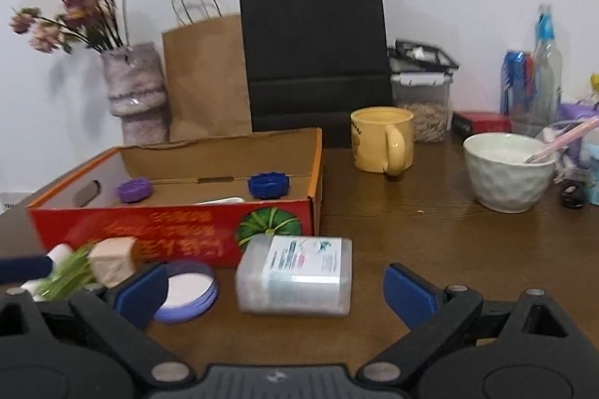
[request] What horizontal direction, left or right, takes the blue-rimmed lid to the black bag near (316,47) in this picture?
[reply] Right.
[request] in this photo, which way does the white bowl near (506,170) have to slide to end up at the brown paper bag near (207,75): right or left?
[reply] Left.
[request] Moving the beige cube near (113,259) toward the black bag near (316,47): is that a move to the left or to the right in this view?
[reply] Right.
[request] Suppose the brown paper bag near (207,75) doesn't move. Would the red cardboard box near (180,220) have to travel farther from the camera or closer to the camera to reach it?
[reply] Farther.
